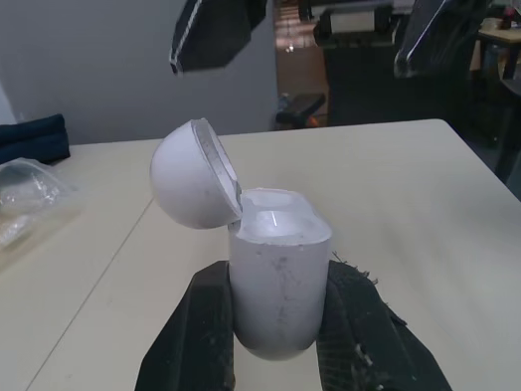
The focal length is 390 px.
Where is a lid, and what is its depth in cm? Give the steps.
Location: (194, 179)
Endpoints: (169, 134), (215, 227)
Size in the image = sqrt((215 - 169)^2 + (227 - 134)^2) = 104 px
Physical size: about 2.1 cm
Distance from the camera = focal length * physical size / size in the image = 390 * 2.1 / 104 = 7.9 cm
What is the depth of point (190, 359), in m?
0.063
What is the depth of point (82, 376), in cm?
26.1
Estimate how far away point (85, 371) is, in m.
0.265
